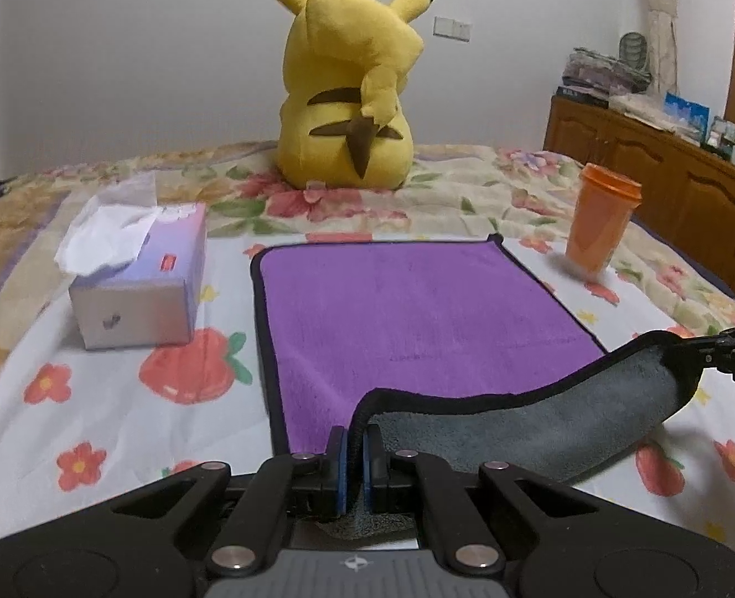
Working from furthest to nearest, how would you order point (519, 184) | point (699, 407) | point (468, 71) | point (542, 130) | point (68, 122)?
point (542, 130), point (468, 71), point (68, 122), point (519, 184), point (699, 407)

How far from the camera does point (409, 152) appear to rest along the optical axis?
68.4 centimetres

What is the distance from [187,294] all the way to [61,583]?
0.794ft

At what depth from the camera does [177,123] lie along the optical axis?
1373mm

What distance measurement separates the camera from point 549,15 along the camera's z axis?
4.772 feet

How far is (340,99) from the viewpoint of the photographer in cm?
60.2

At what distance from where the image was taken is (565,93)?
5.339ft

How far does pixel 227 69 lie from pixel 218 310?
139.8cm

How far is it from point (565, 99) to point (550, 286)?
1.693 meters

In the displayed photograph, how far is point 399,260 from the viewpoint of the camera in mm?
416

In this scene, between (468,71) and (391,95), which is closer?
(391,95)

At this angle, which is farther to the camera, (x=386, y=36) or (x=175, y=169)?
(x=175, y=169)

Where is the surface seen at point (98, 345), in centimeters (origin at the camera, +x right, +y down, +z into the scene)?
(-19.8, 3.0, 25.6)

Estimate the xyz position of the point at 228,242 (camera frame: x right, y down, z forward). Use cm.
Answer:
(-15.0, -6.3, 42.8)

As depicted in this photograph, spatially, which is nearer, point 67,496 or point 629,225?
point 67,496

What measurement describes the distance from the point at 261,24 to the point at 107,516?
165.2 centimetres

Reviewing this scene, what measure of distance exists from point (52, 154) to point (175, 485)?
5.934 ft

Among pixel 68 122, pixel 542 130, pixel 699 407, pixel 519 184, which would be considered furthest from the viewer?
pixel 542 130

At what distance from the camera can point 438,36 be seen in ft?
4.789

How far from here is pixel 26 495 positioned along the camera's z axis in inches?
5.81

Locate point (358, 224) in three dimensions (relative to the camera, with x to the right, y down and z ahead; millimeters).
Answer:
(-11, -100, 550)

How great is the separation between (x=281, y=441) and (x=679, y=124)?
5.780 ft

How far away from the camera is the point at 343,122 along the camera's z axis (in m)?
0.597
